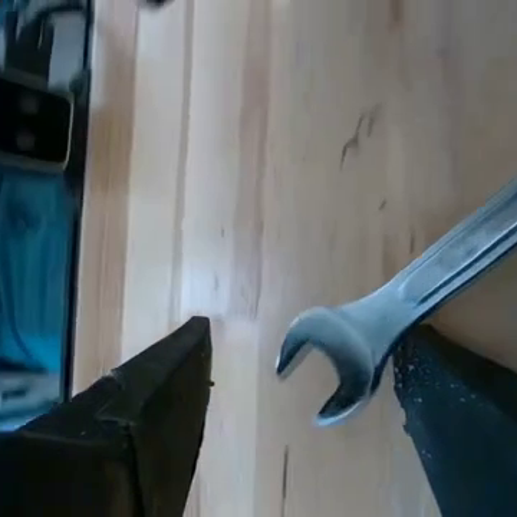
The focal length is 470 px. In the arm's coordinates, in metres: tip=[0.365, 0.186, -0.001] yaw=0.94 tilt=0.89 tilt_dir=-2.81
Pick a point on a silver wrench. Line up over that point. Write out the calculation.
Silver wrench: at (356, 329)
Where the gripper would land: (306, 340)
Offset right in the picture ≈ 0.019 m
Offset up in the picture ≈ 0.003 m
Picture right, in the arm's axes = (cos(yaw), sin(yaw)) = (cos(0.94), sin(0.94)) = (0.590, 0.808)
Picture up, in the arm's axes = (-sin(yaw), cos(yaw)) = (-0.808, 0.590)
Move = offset right × picture right + offset up × picture up = 0.019 × (0.590, 0.808) + 0.003 × (-0.808, 0.590) = (0.009, 0.017) m
Goal = tip + move = (0.365, 0.186) + (0.009, 0.017) = (0.374, 0.203) m
Length of the move = √(0.009² + 0.017²) = 0.019 m
Lined up before the move (within 0.02 m)? 0.019 < 0.02, so yes
